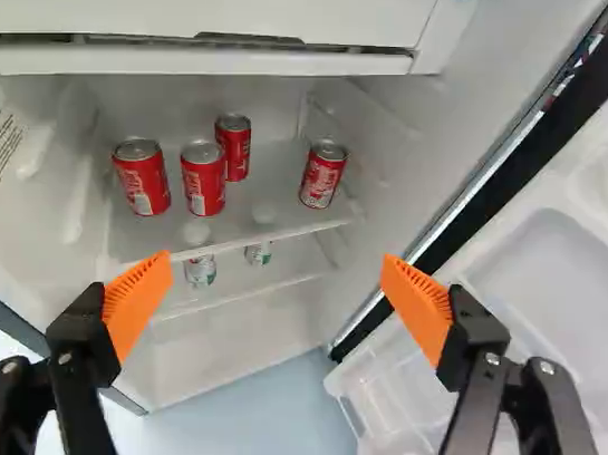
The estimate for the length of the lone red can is 11.1cm.
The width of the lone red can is 5.3cm.
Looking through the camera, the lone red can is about 39.1cm away.
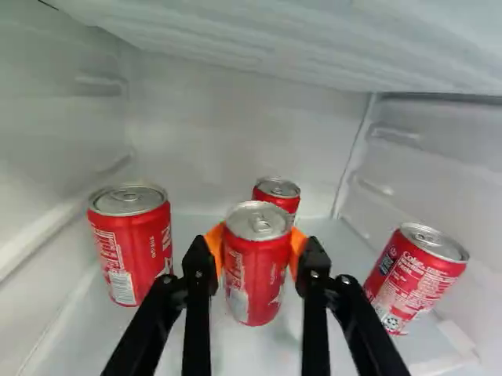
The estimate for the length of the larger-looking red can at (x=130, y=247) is 11.1cm.
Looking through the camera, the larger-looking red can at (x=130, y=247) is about 14.3cm away.
